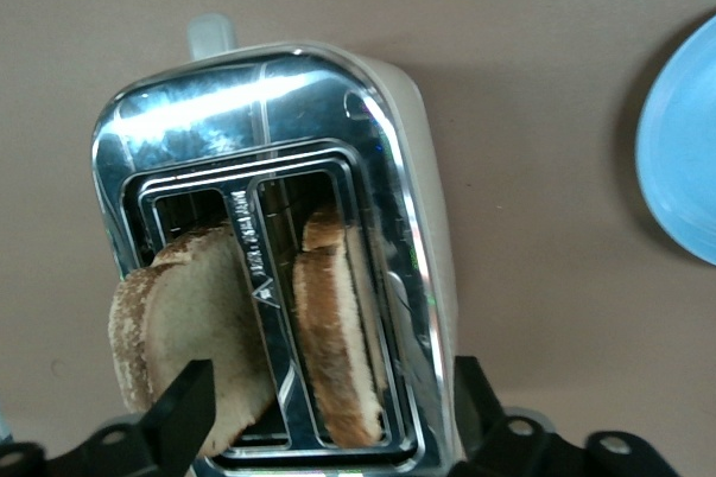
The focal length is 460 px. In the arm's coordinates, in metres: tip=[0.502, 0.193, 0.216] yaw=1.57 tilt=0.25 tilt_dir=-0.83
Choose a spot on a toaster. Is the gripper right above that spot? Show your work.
Toaster: at (246, 137)
Spot straight below the gripper: (349, 337)
Error right in the image ≈ -0.049 m
Error up in the image ≈ 0.078 m
Image right, in the arm's axes = (cos(yaw), sin(yaw)) = (cos(1.57), sin(1.57)) = (0.001, 1.000)
Image up, in the arm's axes = (-sin(yaw), cos(yaw)) = (-1.000, 0.001)
Move = error right × image right + error up × image up = -0.049 × (0.001, 1.000) + 0.078 × (-1.000, 0.001) = (-0.078, -0.049) m
New position = tip + move = (0.502, 0.193) + (-0.078, -0.049) = (0.424, 0.144) m
Length of the move = √((-0.078)² + (-0.049)²) = 0.092 m
Lined up (within 0.02 m)? 0.092 ≥ 0.02, so no
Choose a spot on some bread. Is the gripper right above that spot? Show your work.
Bread: at (330, 332)
Spot straight below the gripper: (349, 337)
Error right in the image ≈ -0.007 m
Error up in the image ≈ 0.003 m
Image right, in the arm's axes = (cos(yaw), sin(yaw)) = (cos(1.57), sin(1.57)) = (0.001, 1.000)
Image up, in the arm's axes = (-sin(yaw), cos(yaw)) = (-1.000, 0.001)
Move = error right × image right + error up × image up = -0.007 × (0.001, 1.000) + 0.003 × (-1.000, 0.001) = (-0.003, -0.007) m
New position = tip + move = (0.502, 0.193) + (-0.003, -0.007) = (0.499, 0.186) m
Length of the move = √((-0.003)² + (-0.007)²) = 0.008 m
Lined up (within 0.02 m)? 0.008 < 0.02, so yes
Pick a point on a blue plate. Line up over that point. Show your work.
Blue plate: at (689, 128)
Spot straight below the gripper: (349, 337)
Error right in the image ≈ 0.203 m
Error up in the image ≈ 0.063 m
Image right, in the arm's axes = (cos(yaw), sin(yaw)) = (cos(1.57), sin(1.57)) = (0.001, 1.000)
Image up, in the arm's axes = (-sin(yaw), cos(yaw)) = (-1.000, 0.001)
Move = error right × image right + error up × image up = 0.203 × (0.001, 1.000) + 0.063 × (-1.000, 0.001) = (-0.063, 0.203) m
New position = tip + move = (0.502, 0.193) + (-0.063, 0.203) = (0.439, 0.396) m
Length of the move = √((-0.063)² + 0.203²) = 0.213 m
Lined up to begin with (within 0.02 m)? 0.213 ≥ 0.02, so no
